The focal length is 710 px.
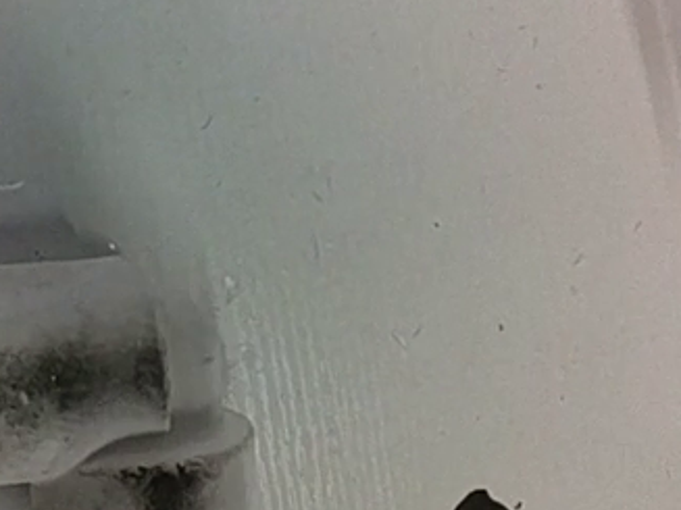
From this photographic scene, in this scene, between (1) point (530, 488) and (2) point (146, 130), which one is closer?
(2) point (146, 130)

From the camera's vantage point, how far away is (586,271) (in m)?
0.222

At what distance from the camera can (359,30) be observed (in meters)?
0.162

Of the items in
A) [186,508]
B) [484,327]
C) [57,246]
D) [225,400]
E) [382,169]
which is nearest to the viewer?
[186,508]

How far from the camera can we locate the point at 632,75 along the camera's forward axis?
0.243 metres

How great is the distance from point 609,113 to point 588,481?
125 millimetres

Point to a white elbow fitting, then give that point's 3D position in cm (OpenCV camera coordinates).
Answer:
(61,367), at (-3.7, 1.6, 8.9)

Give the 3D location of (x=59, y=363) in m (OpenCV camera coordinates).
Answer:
(-0.037, 0.015, 0.089)

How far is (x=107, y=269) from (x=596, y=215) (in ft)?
0.567

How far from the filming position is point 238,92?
14.2 centimetres

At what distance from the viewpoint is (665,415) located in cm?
26.5

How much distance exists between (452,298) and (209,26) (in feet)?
0.301

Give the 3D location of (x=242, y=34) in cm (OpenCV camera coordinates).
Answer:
(-2.0, -4.6, 14.3)

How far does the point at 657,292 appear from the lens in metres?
0.254

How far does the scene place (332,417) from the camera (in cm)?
16.0

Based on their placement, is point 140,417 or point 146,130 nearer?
point 140,417

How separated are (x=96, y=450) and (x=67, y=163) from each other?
55mm

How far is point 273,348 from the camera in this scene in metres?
0.149
